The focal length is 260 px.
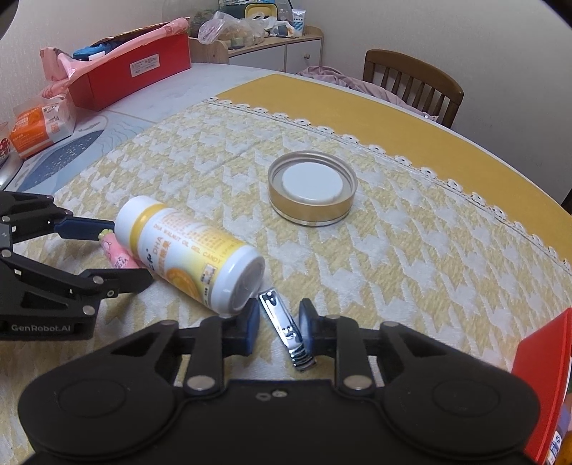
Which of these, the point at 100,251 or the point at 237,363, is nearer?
the point at 237,363

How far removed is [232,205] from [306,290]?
101mm

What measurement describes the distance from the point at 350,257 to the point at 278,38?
92.5 cm

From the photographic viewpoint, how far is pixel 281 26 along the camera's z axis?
0.746 m

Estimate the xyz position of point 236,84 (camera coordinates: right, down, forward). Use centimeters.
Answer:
(-8.3, -30.4, 44.0)

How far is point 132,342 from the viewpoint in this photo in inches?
2.87

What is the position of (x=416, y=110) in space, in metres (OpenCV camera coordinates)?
(0.434, -0.424, 0.689)

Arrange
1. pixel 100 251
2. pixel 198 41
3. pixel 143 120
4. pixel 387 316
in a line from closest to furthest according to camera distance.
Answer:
1. pixel 387 316
2. pixel 100 251
3. pixel 143 120
4. pixel 198 41

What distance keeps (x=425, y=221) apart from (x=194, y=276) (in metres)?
0.205

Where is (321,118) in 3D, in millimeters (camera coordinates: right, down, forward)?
(58, -176, 340)

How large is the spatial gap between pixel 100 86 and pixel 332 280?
575mm

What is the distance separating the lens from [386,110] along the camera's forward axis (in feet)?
1.240

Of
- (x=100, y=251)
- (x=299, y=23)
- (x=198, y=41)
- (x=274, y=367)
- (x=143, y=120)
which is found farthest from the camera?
(x=299, y=23)

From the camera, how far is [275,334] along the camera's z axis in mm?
160

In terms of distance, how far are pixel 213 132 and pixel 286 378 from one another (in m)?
0.292

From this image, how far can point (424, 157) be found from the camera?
0.957 ft

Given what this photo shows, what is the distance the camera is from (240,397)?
5.2cm

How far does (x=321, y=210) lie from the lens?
0.663 ft

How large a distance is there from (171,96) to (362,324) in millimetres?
497

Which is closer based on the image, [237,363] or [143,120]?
[237,363]

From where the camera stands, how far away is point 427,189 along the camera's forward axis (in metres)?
0.252

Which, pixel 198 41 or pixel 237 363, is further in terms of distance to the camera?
pixel 198 41

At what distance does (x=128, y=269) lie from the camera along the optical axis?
158mm
